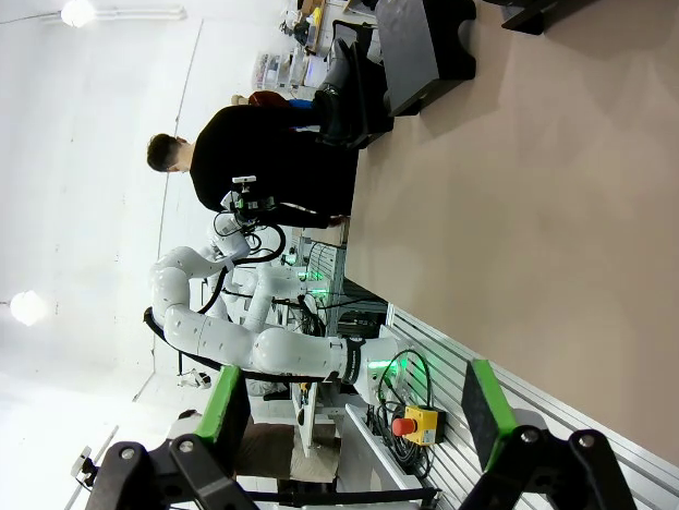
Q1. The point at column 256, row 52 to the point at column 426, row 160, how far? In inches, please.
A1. Just about 201.9 inches.

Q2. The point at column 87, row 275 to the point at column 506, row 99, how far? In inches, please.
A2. Just about 197.7 inches.

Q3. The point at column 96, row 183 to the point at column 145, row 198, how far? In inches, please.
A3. Just about 27.8 inches.

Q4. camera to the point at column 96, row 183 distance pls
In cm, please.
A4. Around 424.6 centimeters.

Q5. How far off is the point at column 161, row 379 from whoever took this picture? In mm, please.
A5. 4375 millimeters.

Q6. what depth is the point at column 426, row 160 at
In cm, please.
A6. Around 68.9 centimeters.

